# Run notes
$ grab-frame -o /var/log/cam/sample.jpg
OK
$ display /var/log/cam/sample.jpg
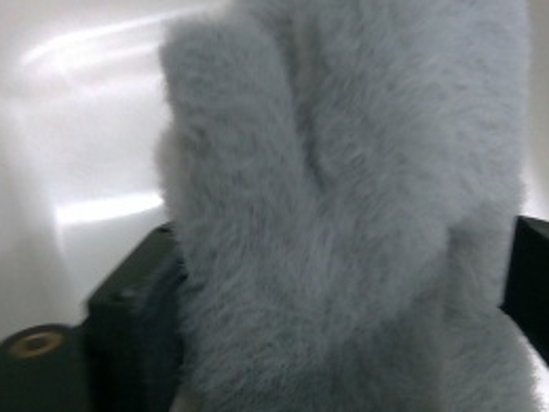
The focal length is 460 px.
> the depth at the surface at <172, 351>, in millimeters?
Approximately 81 mm
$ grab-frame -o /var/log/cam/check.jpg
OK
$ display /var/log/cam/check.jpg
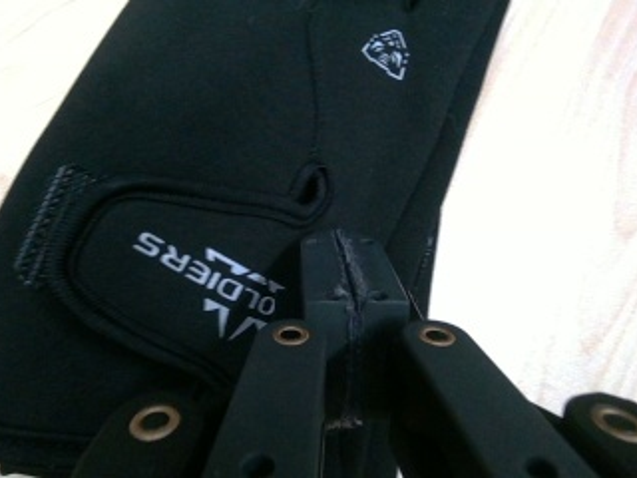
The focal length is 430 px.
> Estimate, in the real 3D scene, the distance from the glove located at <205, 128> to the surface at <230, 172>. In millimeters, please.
Approximately 15 mm
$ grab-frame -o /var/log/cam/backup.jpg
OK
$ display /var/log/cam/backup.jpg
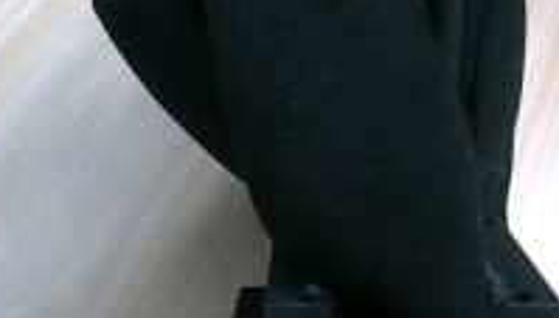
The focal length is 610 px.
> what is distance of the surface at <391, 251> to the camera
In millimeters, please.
Approximately 80 mm
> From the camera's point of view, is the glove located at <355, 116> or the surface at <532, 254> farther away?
The surface at <532, 254>
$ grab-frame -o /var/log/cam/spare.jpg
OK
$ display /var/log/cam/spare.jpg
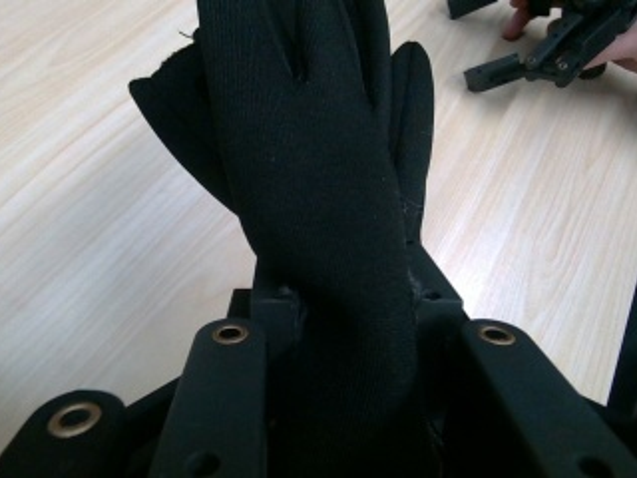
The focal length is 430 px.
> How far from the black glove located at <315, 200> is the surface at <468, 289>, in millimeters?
Approximately 236 mm
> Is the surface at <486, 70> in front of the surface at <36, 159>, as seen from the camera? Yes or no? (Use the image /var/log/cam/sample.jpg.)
Yes
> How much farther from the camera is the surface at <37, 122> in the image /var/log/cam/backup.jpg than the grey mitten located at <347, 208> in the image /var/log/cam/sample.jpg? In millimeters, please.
96 mm
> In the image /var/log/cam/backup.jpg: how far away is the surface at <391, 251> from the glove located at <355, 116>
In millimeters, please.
Approximately 19 mm
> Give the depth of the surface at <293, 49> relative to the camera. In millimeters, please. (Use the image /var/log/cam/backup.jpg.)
Approximately 87 mm
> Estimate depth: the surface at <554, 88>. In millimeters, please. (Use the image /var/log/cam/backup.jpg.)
Approximately 225 mm
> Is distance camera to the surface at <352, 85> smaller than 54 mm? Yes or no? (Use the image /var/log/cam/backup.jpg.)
No
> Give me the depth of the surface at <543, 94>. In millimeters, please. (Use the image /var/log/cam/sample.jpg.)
Approximately 195 mm
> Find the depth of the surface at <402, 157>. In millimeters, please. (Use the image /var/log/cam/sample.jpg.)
Approximately 80 mm
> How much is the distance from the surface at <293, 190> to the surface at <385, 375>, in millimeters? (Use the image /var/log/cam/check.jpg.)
Approximately 55 mm
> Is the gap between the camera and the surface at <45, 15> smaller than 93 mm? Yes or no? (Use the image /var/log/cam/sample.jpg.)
No
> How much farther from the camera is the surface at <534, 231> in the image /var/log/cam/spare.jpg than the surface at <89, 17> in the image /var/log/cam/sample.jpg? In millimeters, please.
149 mm
